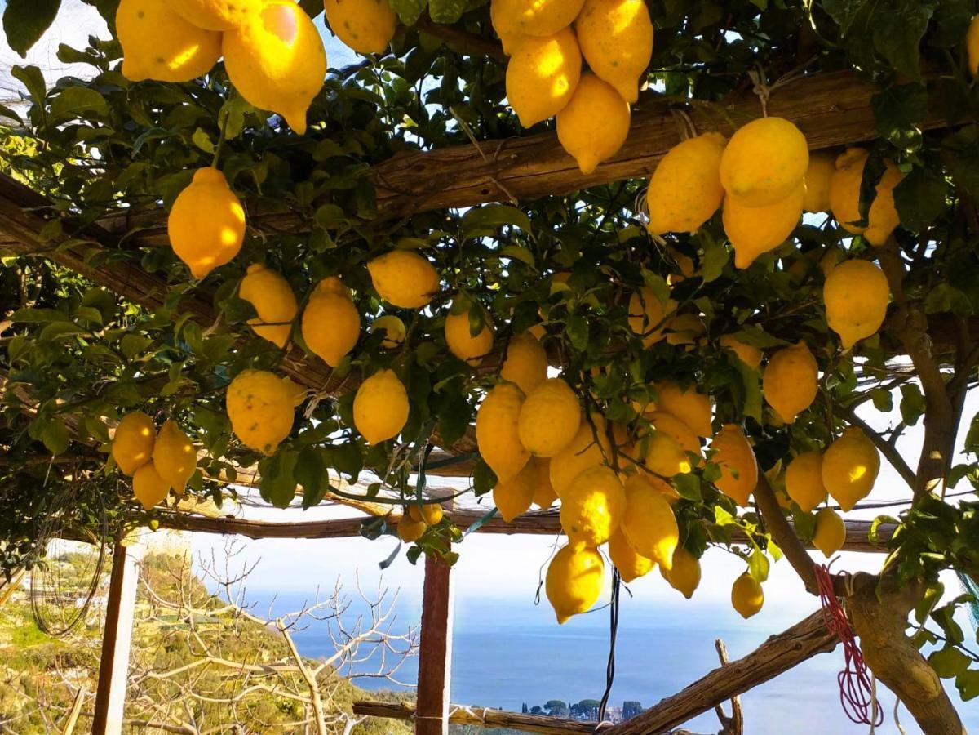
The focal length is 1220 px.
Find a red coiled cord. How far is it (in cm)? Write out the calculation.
Pixel: (856, 665)
Edges: (818, 564), (870, 723)
Size in the image = sqrt((870 - 818)^2 + (723 - 564)^2) = 167 px
True size: about 34.3 cm
Distance from the camera = focal length * true size / size in the image = 1220 * 34.3 / 167 = 250.6 cm
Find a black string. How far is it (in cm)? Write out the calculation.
Pixel: (612, 643)
Edges: (600, 723), (617, 570)
Size in the image = sqrt((617 - 600)^2 + (723 - 570)^2) = 154 px
True size: about 37.6 cm
Distance from the camera = focal length * true size / size in the image = 1220 * 37.6 / 154 = 297.9 cm
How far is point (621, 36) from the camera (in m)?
1.68
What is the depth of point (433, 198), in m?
2.24
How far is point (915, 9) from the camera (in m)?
1.66
